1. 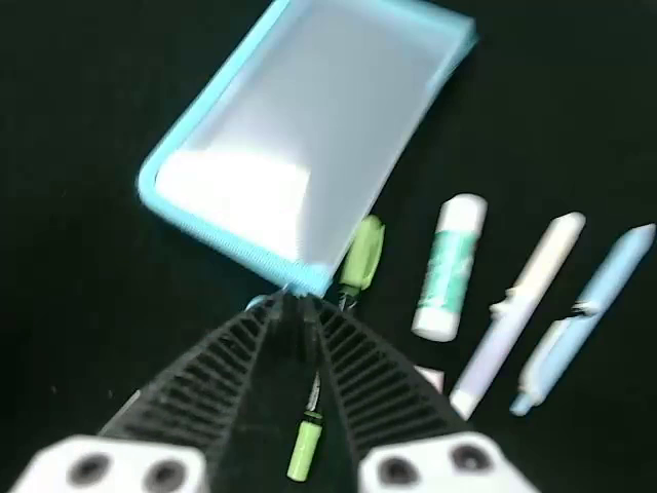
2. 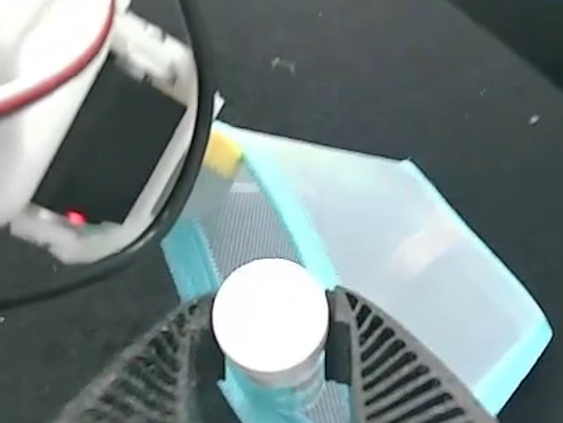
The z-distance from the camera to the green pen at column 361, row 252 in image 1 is 26.2 cm.
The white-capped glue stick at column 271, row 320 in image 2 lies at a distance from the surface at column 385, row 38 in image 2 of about 37.8 cm.
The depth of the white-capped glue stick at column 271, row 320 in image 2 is 11.9 cm.
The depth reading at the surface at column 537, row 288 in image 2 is 34.5 cm.
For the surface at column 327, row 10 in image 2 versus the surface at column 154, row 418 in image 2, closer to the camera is the surface at column 154, row 418 in image 2.
